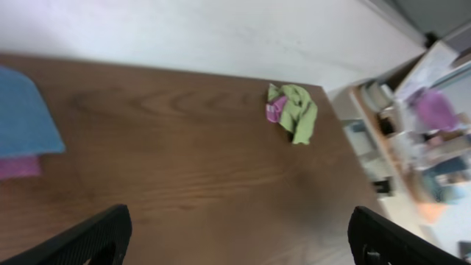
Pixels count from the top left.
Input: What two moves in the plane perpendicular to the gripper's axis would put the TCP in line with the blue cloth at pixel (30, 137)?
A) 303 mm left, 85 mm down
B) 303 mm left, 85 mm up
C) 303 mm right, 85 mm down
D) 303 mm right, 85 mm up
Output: A
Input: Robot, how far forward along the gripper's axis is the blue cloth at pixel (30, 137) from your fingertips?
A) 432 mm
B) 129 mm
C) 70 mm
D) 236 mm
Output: D
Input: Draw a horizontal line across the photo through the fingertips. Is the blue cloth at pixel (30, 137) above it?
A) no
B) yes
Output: B
